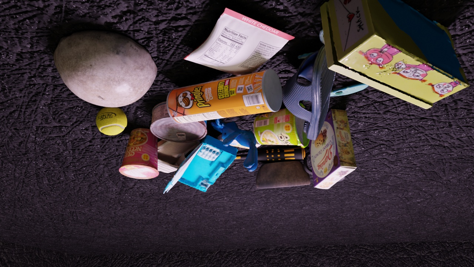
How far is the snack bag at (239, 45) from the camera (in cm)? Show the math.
Edge pixels: (184, 58), (294, 38)
Actual size parallel to the image plane ≈ 18.8 cm
Apparent size = √((294 - 184)² + (58 - 38)²) = 112 px
Focal length ≈ 340 px
Depth = focal length · actual size / apparent size = 340 · 18.8 / 112 = 57.1 cm
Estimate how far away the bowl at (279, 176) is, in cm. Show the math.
Edge pixels: (256, 179), (309, 174)
Actual size parallel to the image plane ≈ 16.0 cm
Apparent size = √((309 - 256)² + (179 - 174)²) = 53 px
Depth = focal length · actual size / apparent size = 340 · 16.0 / 53 = 102.6 cm
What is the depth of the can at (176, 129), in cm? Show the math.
Edge pixels: (152, 110), (204, 137)
Actual size parallel to the image plane ≈ 13.8 cm
Apparent size = √((204 - 152)² + (137 - 110)²) = 59 px
Depth = focal length · actual size / apparent size = 340 · 13.8 / 59 = 79.5 cm
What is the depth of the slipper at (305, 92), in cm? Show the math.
Edge pixels: (324, 47), (307, 137)
Actual size parallel to the image plane ≈ 17.3 cm
Apparent size = √((324 - 307)² + (137 - 47)²) = 92 px
Depth = focal length · actual size / apparent size = 340 · 17.3 / 92 = 63.9 cm
